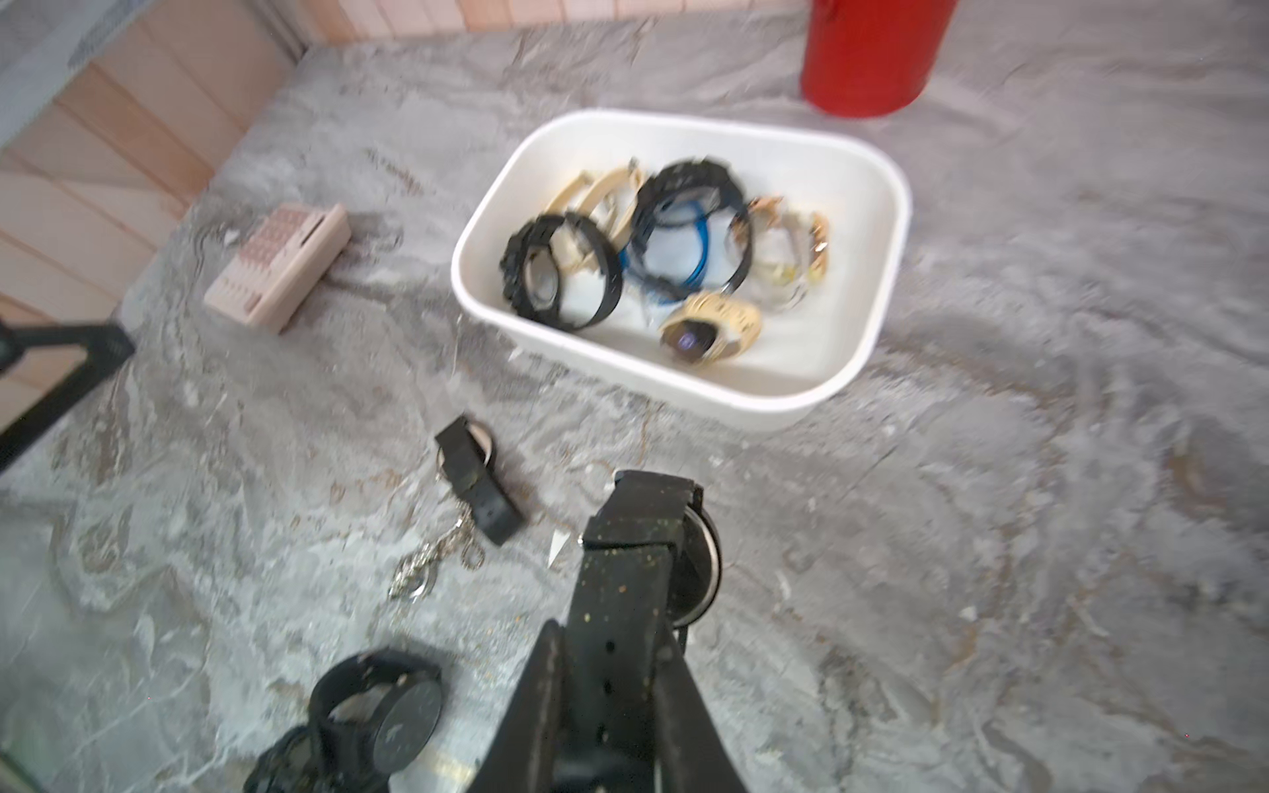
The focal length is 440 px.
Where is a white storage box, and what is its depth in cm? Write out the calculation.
Pixel: (830, 174)
Edge pixels: (498, 176), (884, 315)
Apparent size = √((884 - 498)² + (315 - 176)²) = 410 px
Real size ≈ 24.9 cm
Depth = focal length · real size / apparent size = 440 · 24.9 / 410 = 26.7 cm
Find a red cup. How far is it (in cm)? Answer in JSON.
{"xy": [874, 42], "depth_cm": 30.0}
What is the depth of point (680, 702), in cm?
6.9
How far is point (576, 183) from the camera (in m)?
0.344
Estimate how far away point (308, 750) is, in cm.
22.0
